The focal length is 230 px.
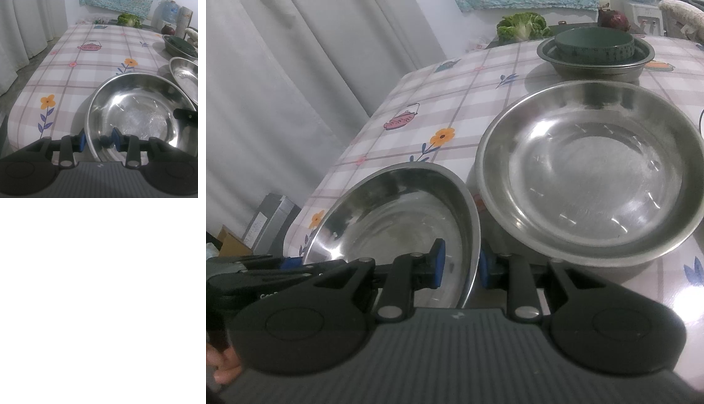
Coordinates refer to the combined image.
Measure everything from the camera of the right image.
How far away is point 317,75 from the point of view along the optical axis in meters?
1.01

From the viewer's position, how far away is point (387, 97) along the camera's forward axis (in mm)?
534

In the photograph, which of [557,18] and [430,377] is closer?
[430,377]

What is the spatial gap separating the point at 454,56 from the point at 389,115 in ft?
5.17

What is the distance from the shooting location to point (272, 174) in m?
0.90

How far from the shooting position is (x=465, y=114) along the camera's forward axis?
1.037ft

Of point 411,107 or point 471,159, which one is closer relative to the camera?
point 471,159

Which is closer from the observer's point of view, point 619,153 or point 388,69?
point 619,153

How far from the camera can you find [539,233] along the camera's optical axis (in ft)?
0.53

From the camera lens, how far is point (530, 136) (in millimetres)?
217

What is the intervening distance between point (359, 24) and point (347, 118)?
0.70 meters

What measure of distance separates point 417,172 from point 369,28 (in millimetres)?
1639

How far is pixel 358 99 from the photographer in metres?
1.28

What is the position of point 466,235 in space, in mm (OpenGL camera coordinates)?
(5, -31, -153)

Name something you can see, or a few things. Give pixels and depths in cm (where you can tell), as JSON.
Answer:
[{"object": "green bowl", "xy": [594, 45]}, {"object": "grey metal dish", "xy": [595, 63], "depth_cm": 20.6}]

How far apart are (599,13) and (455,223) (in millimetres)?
684

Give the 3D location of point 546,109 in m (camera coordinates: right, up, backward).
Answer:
(0.091, 0.082, -0.221)

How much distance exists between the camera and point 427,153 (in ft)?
0.95
